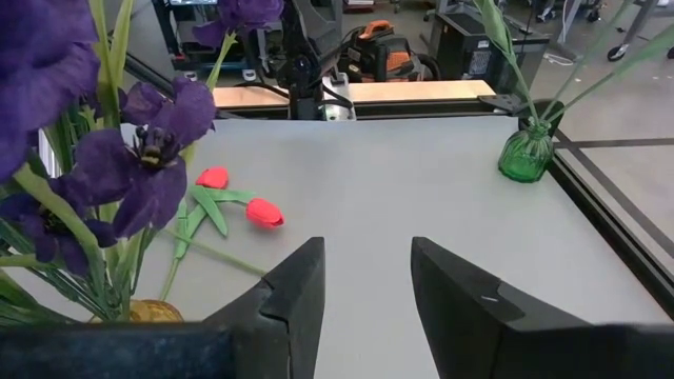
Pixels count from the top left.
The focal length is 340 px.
Question: If a hand at the photo's centre retreats from the green vase, does it go left or right? Format: JSON
Answer: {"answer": "left"}

Question: If a right-to-left scan line sweeps across the photo, does it pass the gripper before or after the green vase? Format: JSON
Answer: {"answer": "after"}

